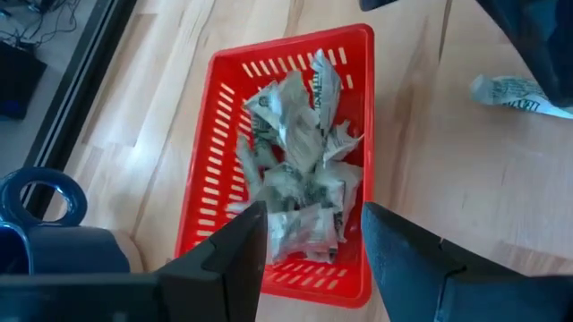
From the point of view of a person staring straight into this camera, is the blue mug at <47, 247> toward their left or right?
A) right
B) left
Answer:
A
Which direction in the picture, left or right, would the blue mug at <47, 247> travel if it were pushed directly away from the gripper?
A) left
B) right
Answer:
A
